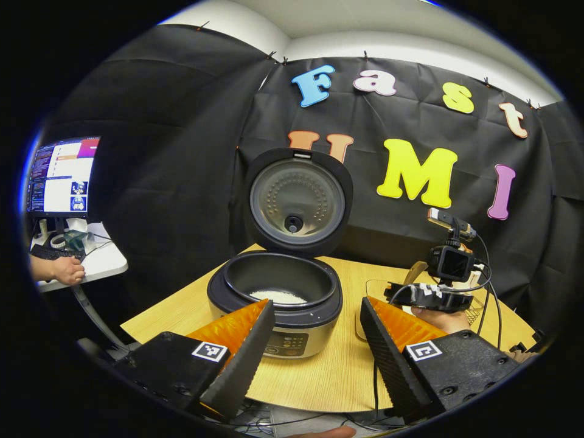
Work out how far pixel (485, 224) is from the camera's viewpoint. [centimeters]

51.5

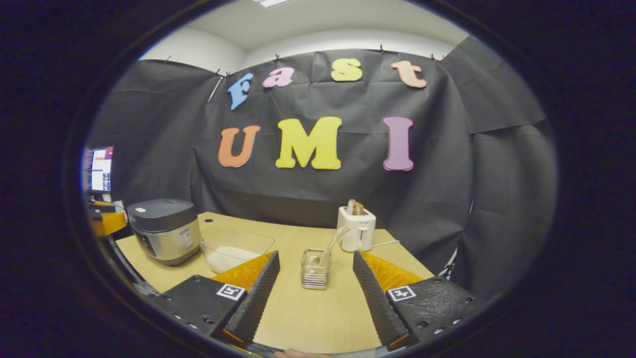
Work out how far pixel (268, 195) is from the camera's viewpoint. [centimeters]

88.4

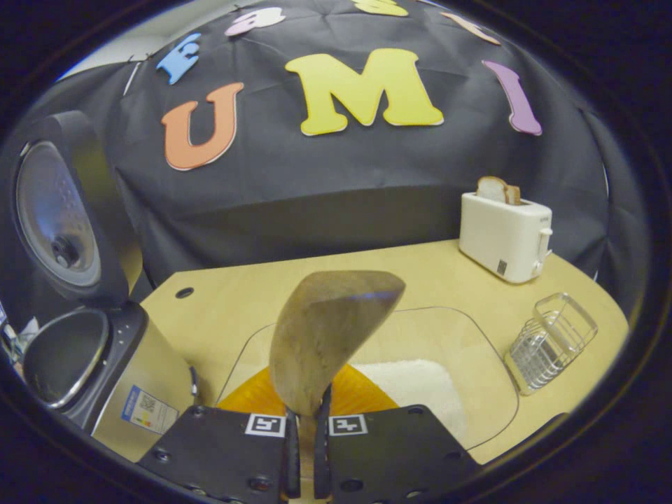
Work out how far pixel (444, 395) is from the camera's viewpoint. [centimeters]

18.0

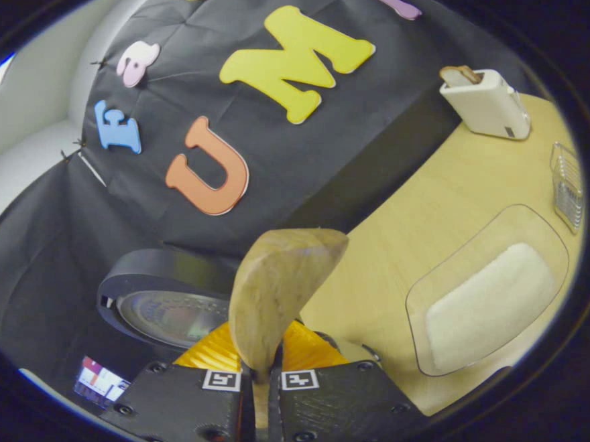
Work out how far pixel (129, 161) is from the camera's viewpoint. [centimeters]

69.6

